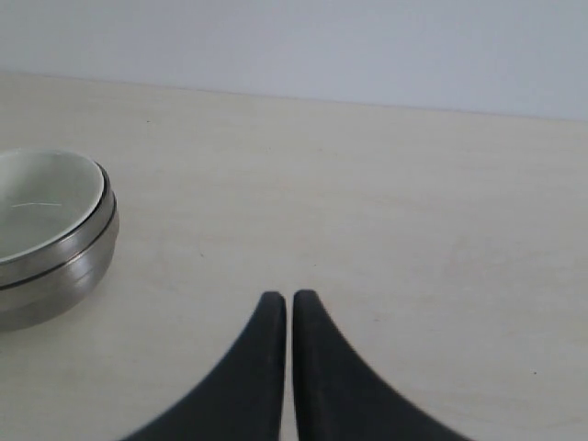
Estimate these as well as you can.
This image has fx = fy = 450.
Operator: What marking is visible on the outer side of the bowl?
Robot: A dark line runs around its outer side.
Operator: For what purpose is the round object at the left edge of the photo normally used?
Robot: It is normally used to hold food or other contents.
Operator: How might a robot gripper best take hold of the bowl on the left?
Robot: It should place one finger inside and one outside the rim, then close gently and keep the bowl level while lifting.
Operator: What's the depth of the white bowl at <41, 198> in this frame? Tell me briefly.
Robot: Seen from the camera, the white bowl at <41, 198> lies at a depth of 14.0 inches.
